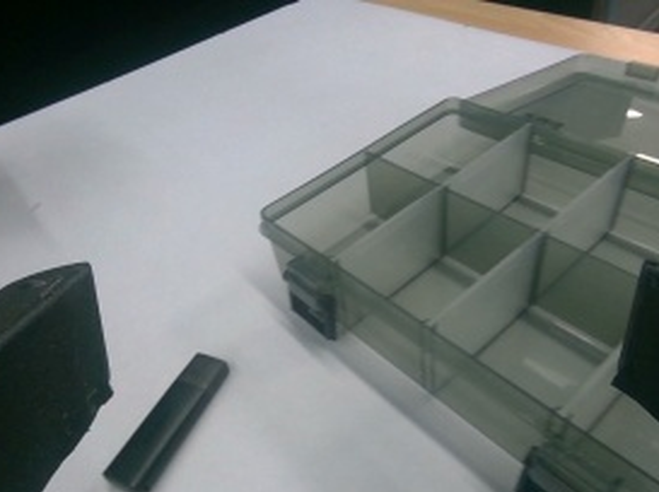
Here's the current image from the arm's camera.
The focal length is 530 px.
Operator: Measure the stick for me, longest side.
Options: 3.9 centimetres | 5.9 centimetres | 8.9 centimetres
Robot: 5.9 centimetres
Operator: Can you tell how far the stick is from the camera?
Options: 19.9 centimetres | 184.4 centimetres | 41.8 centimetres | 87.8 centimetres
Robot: 19.9 centimetres
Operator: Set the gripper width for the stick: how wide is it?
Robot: 1.7 centimetres.
